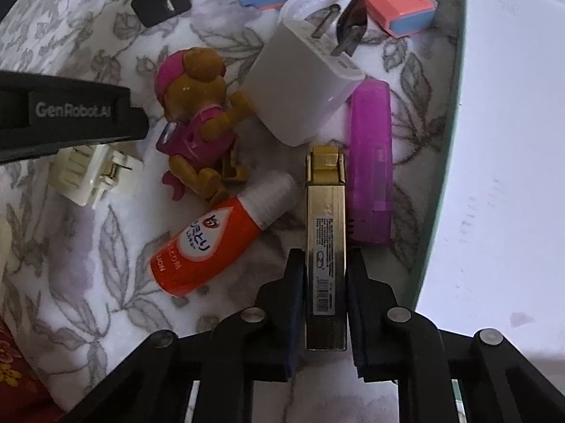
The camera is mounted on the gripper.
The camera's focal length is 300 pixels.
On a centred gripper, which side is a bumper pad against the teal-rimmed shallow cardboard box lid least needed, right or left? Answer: left
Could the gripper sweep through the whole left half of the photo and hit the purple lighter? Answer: no
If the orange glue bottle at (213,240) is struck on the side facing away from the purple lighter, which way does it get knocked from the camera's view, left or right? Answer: right
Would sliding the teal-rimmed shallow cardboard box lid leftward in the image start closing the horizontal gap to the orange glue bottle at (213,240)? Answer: yes
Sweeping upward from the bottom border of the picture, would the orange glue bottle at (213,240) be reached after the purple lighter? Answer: no
